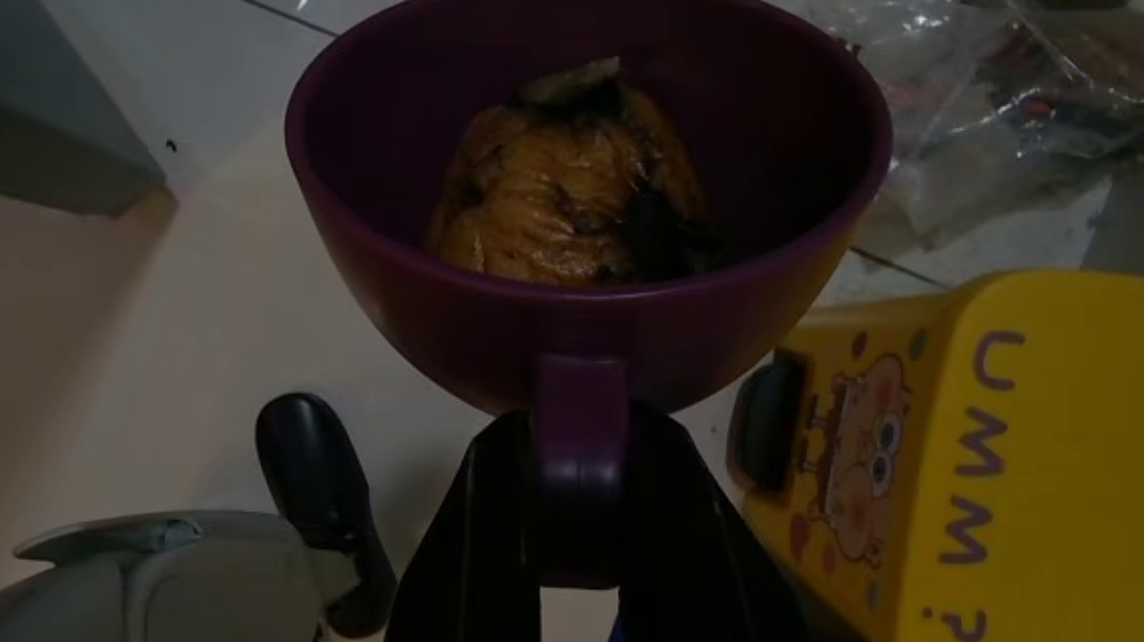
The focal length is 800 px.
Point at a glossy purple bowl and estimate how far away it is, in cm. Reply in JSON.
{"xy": [779, 117], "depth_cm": 14.2}
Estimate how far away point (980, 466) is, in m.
0.326
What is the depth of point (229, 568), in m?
0.353
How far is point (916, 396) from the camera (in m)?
0.353
